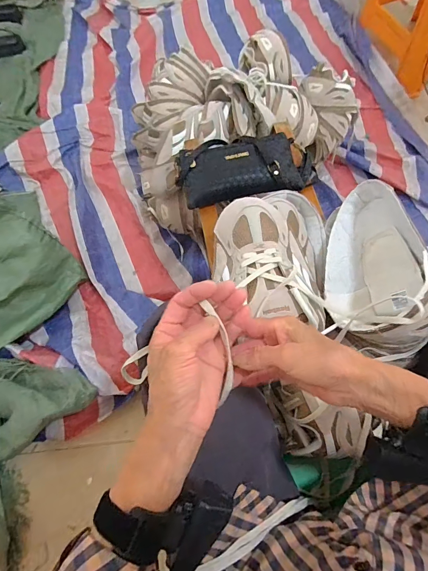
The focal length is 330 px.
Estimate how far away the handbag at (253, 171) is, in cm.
61.9
